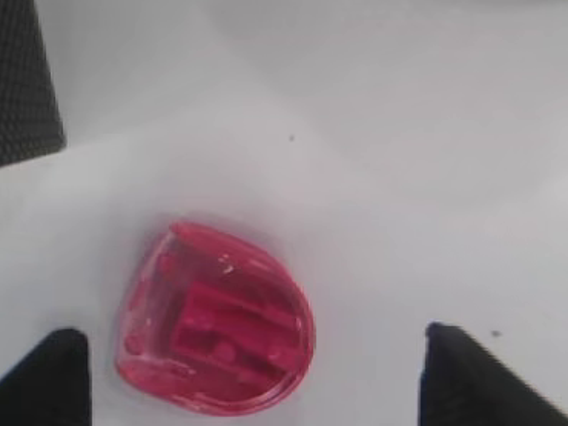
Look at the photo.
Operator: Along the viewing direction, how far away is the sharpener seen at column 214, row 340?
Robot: 15.8 cm.
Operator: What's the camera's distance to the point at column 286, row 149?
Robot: 17.2 cm.
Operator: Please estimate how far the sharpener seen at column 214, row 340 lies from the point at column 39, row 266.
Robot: 4.4 cm.
